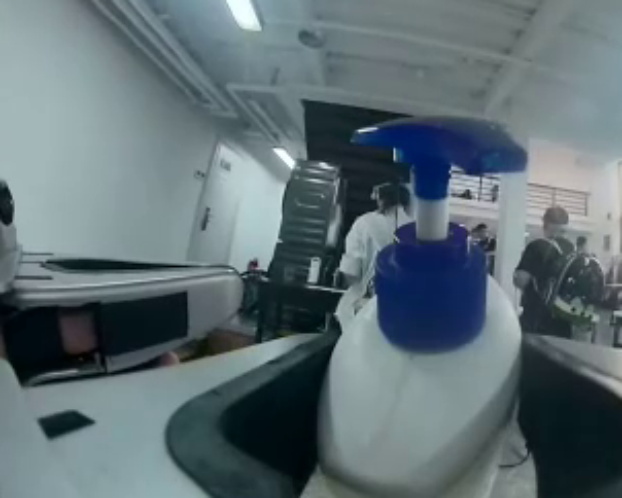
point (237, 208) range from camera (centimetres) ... 509
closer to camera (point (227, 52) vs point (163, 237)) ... point (227, 52)
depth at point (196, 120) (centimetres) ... 359
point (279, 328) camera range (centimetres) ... 284
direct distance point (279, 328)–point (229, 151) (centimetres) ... 267
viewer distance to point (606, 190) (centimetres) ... 355
